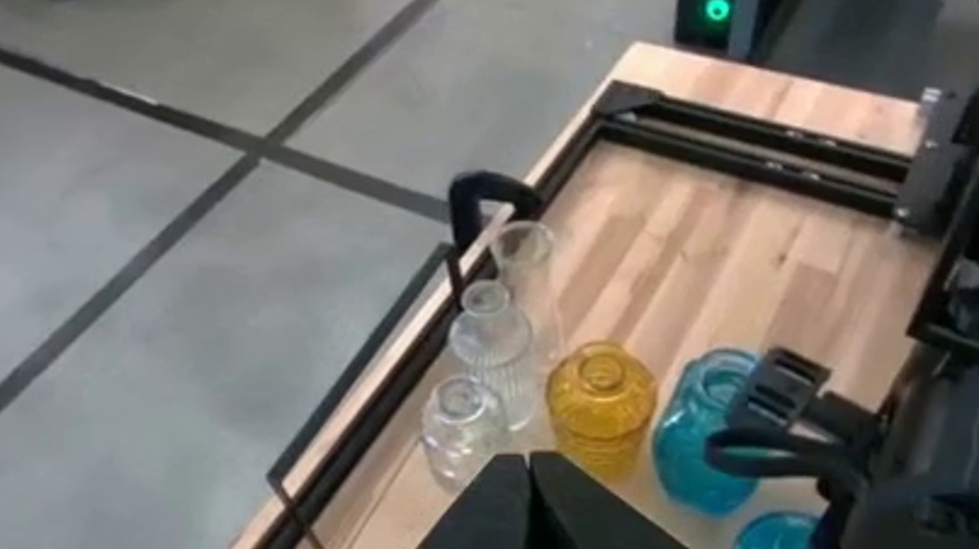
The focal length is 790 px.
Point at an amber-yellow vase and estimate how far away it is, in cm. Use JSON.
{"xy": [598, 382], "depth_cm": 49.8}
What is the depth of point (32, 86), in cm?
268.6
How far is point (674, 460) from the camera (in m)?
0.479
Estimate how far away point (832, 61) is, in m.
2.206
